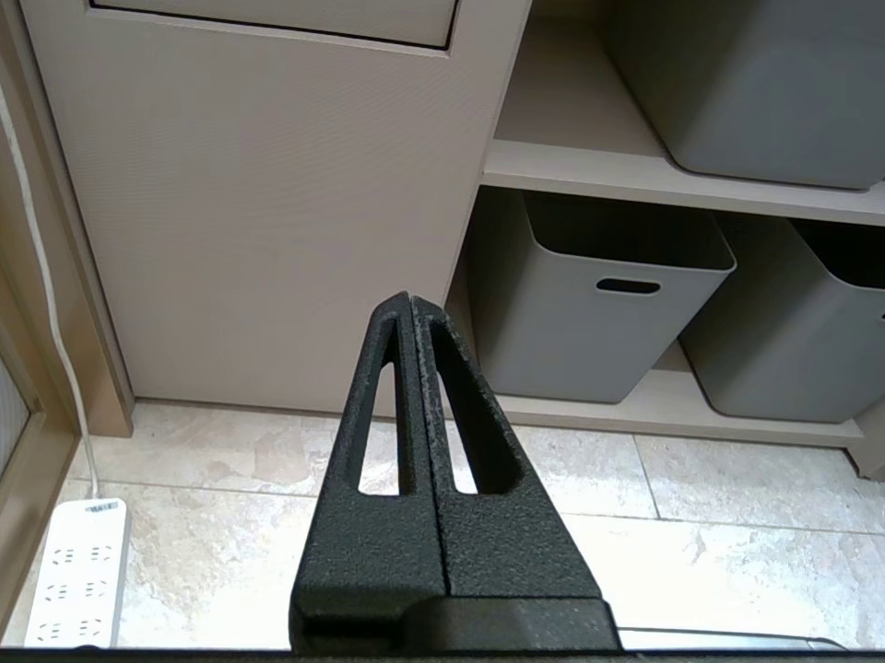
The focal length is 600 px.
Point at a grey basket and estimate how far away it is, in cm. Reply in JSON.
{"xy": [597, 273], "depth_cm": 70.2}
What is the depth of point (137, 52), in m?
0.500
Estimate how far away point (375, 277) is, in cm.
68.4
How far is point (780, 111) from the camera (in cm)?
56.5
